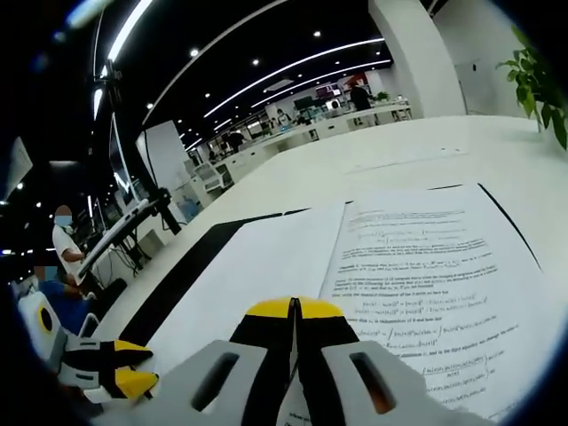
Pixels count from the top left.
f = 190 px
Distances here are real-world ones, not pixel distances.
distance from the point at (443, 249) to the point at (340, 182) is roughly 23.5 cm
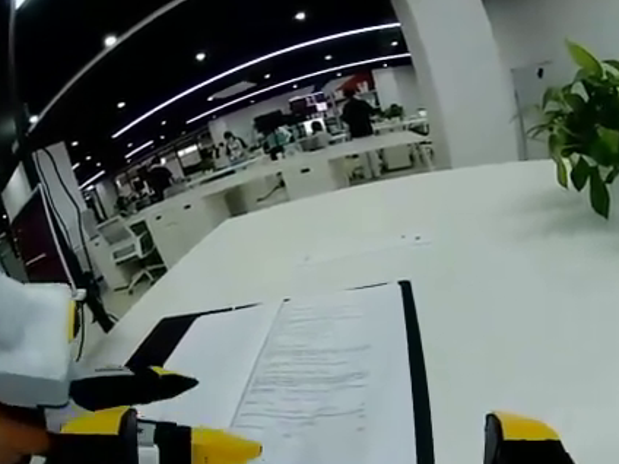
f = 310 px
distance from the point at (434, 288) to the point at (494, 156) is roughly 266.8 cm
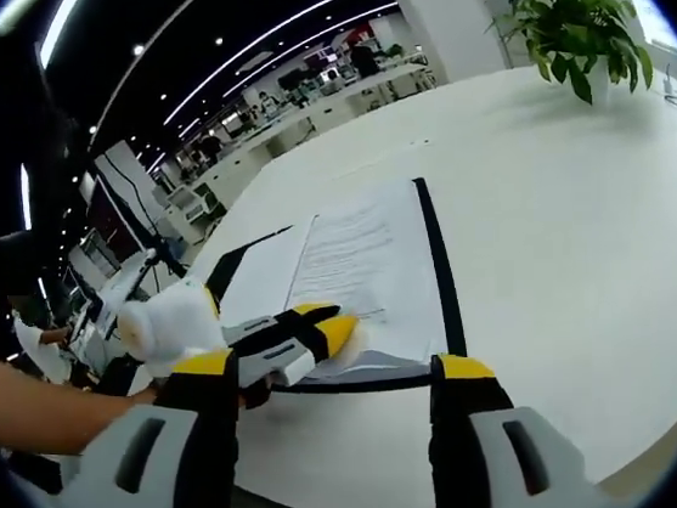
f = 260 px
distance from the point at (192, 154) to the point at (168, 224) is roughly 209.5 cm
